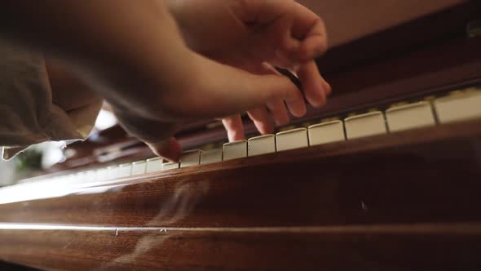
From the viewpoint of this photo, the piano key at <410, 116> is 0.14 meters away.
